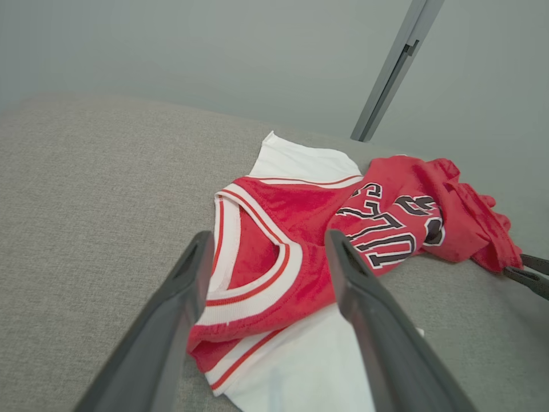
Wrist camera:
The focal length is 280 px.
Operator: Depth difference? the surface at <482, 257> vs. the surface at <128, 229>.
Robot: 0.057 m
Operator: How far is the jersey at <396, 194> from me, looking through this camera?
Robot: 0.309 m
Operator: i need the depth for the surface at <115, 138>
Robot: 0.327 m
Operator: Tell me the distance from the viewpoint to the surface at <445, 298>.
Robot: 0.257 m
Operator: Estimate how far from the lens the surface at <223, 226> is.
Robot: 0.248 m
Operator: dist the surface at <223, 226> to the surface at <482, 257>?
Robot: 0.269 m
Operator: What's the distance from my viewpoint to the surface at <15, 125>?
Robot: 0.319 m
Operator: distance from camera to the surface at <344, 380>?
Robot: 0.187 m
